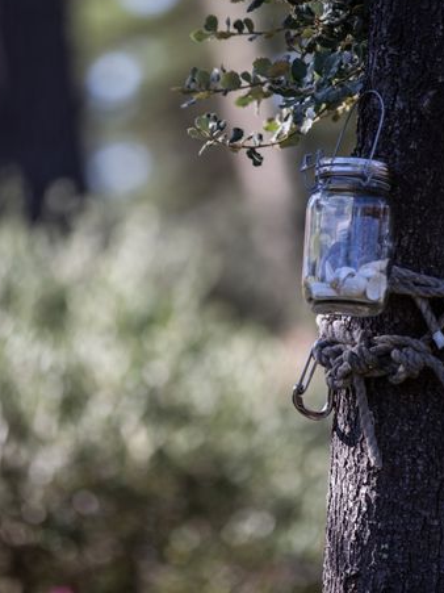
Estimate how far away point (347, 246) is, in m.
4.745
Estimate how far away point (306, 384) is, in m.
4.839
